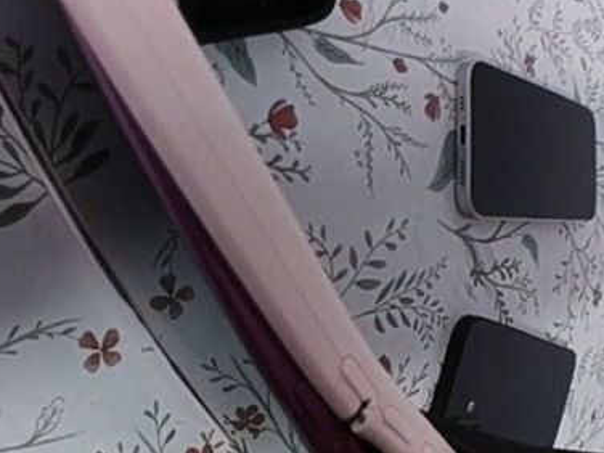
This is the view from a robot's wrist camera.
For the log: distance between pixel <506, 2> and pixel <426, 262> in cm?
14.7 centimeters.
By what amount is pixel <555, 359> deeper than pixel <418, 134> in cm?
8.3 centimeters.
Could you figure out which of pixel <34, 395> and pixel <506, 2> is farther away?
Pixel <506, 2>.
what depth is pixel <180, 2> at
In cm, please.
14.1 centimeters.
